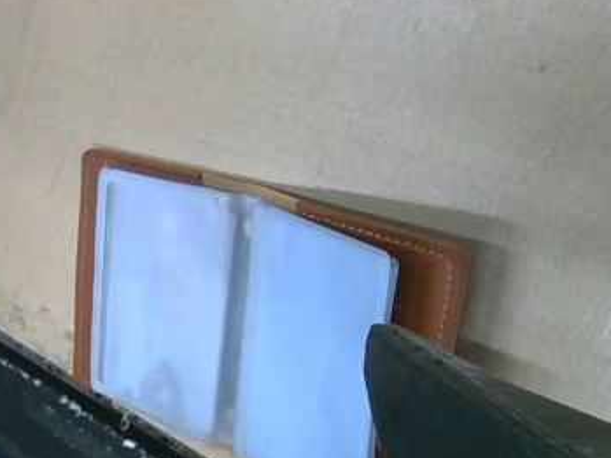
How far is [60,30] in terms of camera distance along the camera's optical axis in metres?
0.295

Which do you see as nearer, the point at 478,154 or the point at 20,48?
the point at 478,154

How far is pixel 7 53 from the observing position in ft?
1.024

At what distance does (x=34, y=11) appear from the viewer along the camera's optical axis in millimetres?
300

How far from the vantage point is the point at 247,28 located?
254 millimetres

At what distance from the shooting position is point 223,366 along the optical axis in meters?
0.271

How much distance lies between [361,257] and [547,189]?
0.052 meters

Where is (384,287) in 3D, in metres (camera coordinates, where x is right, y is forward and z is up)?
(0.020, 0.217, -0.016)

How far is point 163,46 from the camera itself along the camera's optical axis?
27.1 centimetres

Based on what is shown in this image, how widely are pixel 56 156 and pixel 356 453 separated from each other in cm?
17.1

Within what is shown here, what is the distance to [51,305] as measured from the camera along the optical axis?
0.327 m

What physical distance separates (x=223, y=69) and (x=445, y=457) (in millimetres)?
177

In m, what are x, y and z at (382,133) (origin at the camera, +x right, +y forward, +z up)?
(0.022, 0.239, 0.029)

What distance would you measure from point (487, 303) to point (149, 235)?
0.119m

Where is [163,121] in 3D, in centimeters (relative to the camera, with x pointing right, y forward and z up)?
(-5.3, 27.8, 4.0)

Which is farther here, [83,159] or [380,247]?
[83,159]

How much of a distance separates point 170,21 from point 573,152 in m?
0.139

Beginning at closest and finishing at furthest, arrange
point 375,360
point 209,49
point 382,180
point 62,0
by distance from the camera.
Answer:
point 375,360, point 382,180, point 209,49, point 62,0

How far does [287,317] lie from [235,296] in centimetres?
2.3

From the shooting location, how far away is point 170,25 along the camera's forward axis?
0.269 m

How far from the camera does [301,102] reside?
0.250 m

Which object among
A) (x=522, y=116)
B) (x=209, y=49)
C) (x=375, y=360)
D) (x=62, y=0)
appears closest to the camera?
(x=375, y=360)
